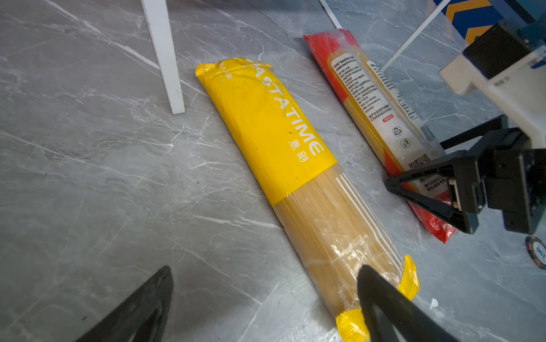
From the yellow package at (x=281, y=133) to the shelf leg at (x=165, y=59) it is eleven centimetres.
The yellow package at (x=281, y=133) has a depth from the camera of eighteen centimetres.
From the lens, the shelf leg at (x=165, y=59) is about fourteen centimetres away.
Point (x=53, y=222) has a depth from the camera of fourteen centimetres.
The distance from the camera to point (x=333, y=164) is eighteen centimetres.
